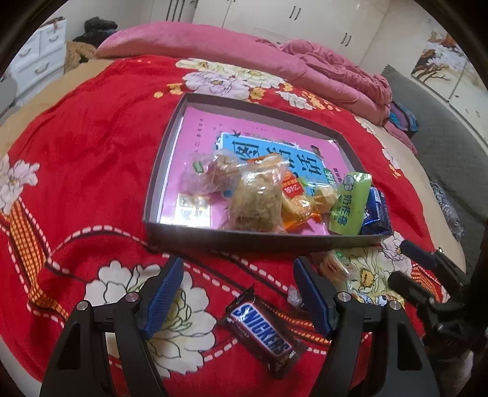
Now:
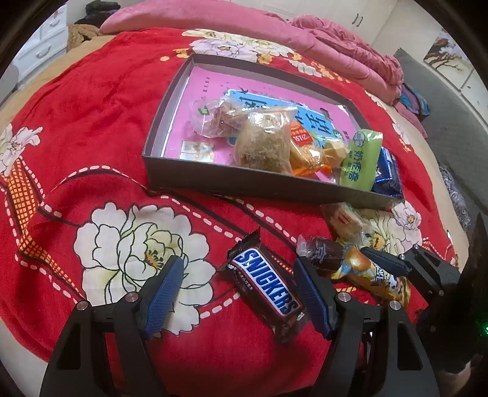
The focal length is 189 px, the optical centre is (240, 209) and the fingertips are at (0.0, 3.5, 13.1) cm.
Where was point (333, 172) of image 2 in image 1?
[323, 218]
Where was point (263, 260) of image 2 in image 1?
[258, 312]
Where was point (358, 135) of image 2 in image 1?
[347, 179]
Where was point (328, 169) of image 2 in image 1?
[317, 217]
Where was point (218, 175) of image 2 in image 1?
[215, 237]
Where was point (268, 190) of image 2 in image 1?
[261, 246]
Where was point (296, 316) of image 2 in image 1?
[288, 355]
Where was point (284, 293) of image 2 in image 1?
[276, 337]
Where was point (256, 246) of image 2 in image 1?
[251, 301]
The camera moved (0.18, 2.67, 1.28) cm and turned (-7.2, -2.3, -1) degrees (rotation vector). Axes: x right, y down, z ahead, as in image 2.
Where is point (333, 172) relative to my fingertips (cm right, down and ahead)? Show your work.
Match in image 1: (323, 218)
Lens distortion: too large to triangulate
Estimated depth ≈ 19.0 cm
Right of the camera ≈ 10.4 cm
Down from the camera ≈ -4.1 cm
From the fingertips = (right, down, depth) − fingertips = (10.4, -4.1, 19.0) − (0.0, 3.5, 13.1) = (10.4, -7.6, 5.9) cm
Between the fingers? no
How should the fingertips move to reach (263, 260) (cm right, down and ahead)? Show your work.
Match in image 1: (258, 312)
Lens distortion: too large to triangulate
Estimated depth ≈ 11.7 cm
Right of the camera = (x − centre x) × depth ÷ focal length = (263 − 240) × 11.7 ÷ 189 = 1.4 cm
Down from the camera = (y − centre y) × depth ÷ focal length = (260 − 209) × 11.7 ÷ 189 = 3.2 cm
From the fingertips = (right, down, depth) − fingertips = (1.4, 3.2, 11.7) − (0.0, 3.5, 13.1) = (1.4, -0.3, -1.4) cm
Between the fingers? yes
